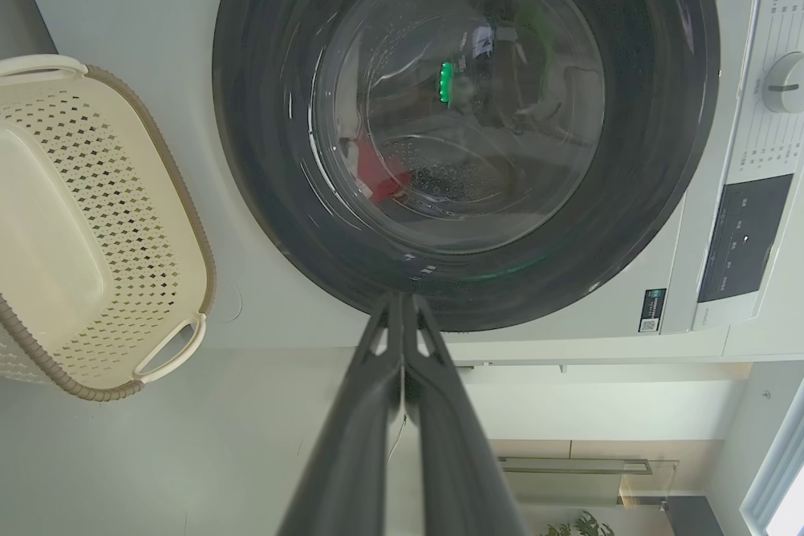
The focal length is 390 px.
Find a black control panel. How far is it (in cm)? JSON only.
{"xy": [745, 236], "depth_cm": 43.6}
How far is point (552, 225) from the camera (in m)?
0.429
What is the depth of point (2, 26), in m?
0.402
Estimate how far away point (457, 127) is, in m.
0.471
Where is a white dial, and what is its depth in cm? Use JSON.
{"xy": [797, 83], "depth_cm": 35.2}
